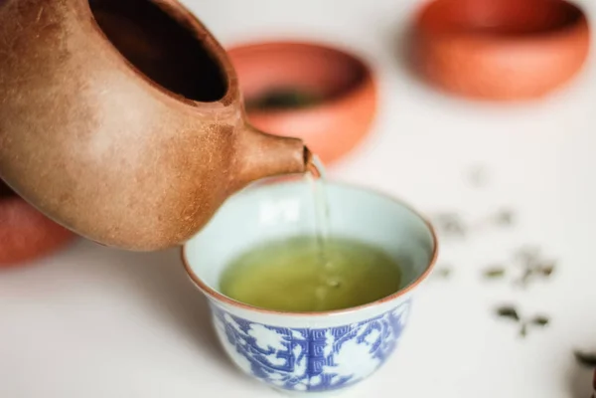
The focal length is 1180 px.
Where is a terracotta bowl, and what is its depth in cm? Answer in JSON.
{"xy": [308, 94], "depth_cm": 50.8}
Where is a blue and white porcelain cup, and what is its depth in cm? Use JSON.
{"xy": [310, 332], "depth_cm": 32.2}
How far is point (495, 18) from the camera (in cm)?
55.0
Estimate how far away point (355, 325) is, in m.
0.324
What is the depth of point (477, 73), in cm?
48.2
